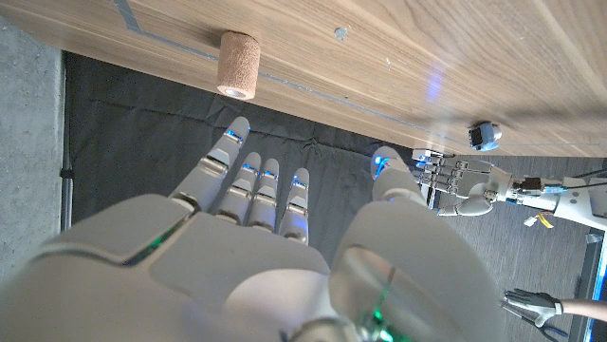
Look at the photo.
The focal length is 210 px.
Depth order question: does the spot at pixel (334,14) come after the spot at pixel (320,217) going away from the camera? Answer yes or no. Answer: No.
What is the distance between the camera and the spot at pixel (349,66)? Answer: Approx. 0.361 meters.
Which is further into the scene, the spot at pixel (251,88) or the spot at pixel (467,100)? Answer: The spot at pixel (467,100).
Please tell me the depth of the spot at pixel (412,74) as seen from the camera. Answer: Approx. 0.354 meters.
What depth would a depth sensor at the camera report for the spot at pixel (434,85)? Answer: Approx. 0.378 meters.
